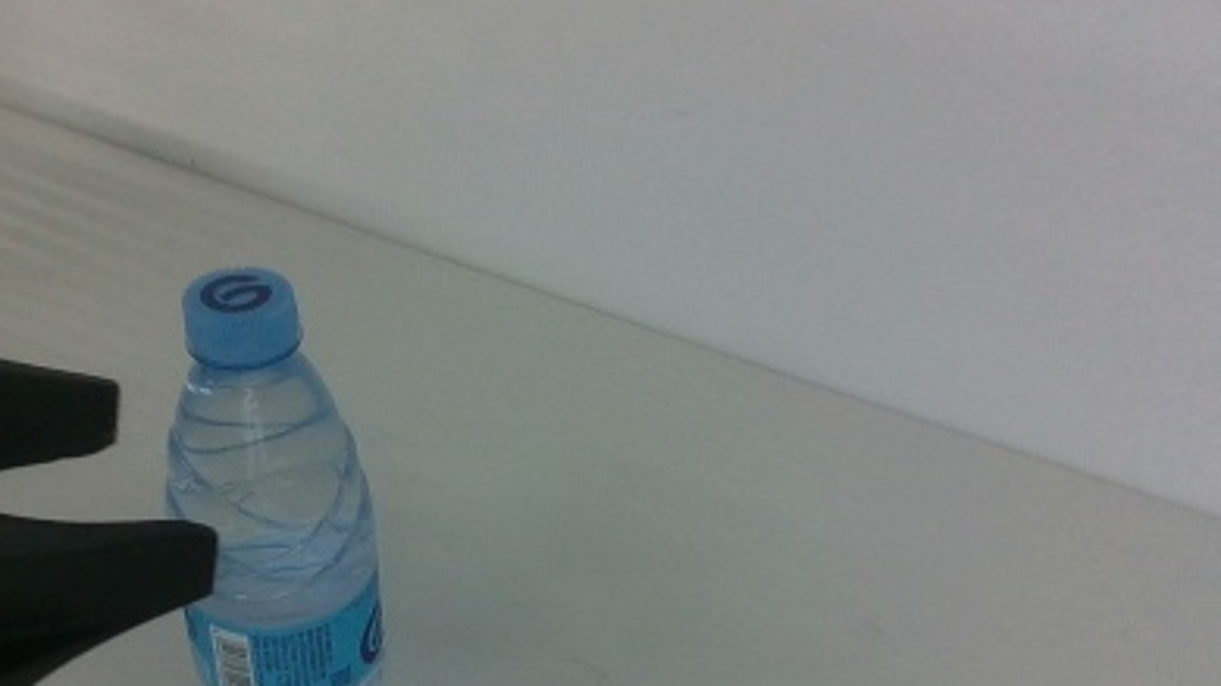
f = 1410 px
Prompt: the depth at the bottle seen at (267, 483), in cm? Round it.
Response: Roughly 42cm.

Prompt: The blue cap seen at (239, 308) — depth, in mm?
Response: Somewhere near 392mm.

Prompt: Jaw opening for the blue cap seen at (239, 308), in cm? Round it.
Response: Approximately 3cm.

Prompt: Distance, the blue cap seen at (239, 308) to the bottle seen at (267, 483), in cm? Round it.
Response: The distance is about 5cm.

